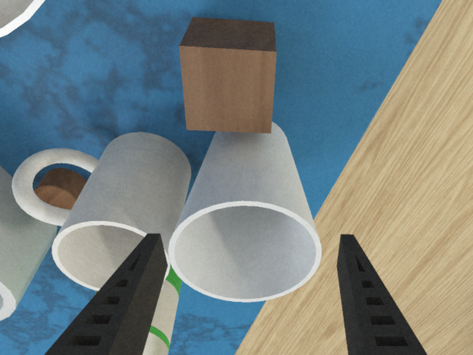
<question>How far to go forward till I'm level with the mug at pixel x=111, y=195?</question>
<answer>Something like 86 millimetres.</answer>
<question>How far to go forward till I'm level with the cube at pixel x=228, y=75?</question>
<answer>Something like 106 millimetres.</answer>
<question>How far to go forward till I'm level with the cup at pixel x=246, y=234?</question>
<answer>Something like 104 millimetres.</answer>
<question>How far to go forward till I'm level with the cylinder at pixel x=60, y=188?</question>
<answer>Something like 133 millimetres.</answer>
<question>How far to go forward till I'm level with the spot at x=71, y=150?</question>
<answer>Something like 131 millimetres.</answer>
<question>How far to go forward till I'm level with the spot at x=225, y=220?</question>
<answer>Something like 111 millimetres.</answer>
